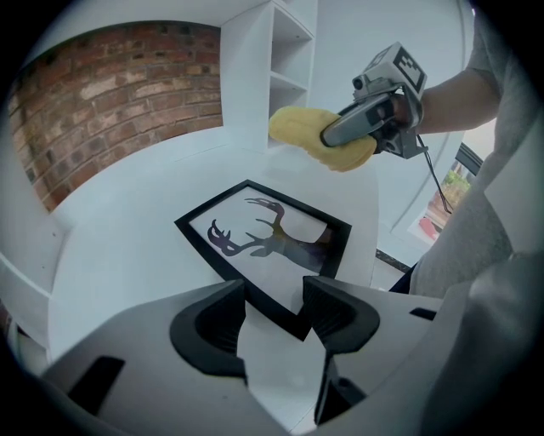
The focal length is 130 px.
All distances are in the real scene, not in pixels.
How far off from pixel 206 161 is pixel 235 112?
222mm

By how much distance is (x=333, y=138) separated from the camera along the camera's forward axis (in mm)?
130

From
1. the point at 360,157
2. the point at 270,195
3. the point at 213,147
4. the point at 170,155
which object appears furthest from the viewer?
the point at 213,147

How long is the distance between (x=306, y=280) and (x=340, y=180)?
0.915ft

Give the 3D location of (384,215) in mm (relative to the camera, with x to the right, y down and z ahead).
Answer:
(814, -7, 767)

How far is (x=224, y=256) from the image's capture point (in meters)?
0.133

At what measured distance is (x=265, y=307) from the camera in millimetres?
98

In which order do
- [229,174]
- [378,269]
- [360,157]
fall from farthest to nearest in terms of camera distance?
[378,269], [229,174], [360,157]

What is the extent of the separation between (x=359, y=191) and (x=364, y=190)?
0.018m

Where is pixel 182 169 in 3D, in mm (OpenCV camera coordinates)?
(-260, -137, 311)

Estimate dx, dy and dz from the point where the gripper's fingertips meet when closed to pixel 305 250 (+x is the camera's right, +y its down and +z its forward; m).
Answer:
(0.029, -0.014, 0.033)

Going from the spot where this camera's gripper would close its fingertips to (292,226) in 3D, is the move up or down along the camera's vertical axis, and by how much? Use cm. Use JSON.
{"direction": "up", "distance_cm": 4.0}

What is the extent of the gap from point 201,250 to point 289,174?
0.241 metres

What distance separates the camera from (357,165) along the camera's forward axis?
155mm

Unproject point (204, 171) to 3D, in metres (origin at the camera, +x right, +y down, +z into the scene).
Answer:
(-0.174, -0.115, 0.293)

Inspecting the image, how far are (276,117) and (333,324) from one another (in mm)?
210

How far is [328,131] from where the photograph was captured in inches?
5.06

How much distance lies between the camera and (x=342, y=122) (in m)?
0.117

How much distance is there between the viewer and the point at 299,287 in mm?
113

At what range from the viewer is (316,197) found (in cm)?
22.9

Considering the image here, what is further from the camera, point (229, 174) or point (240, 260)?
point (229, 174)

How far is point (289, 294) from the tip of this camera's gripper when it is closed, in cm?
2.0

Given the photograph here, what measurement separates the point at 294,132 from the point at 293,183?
128 millimetres

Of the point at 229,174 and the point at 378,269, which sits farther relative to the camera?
the point at 378,269

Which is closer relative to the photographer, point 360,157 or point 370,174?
point 360,157

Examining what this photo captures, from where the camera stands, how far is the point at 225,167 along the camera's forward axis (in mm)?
312

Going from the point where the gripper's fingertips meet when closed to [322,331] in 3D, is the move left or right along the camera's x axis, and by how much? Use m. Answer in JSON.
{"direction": "right", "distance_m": 0.031}
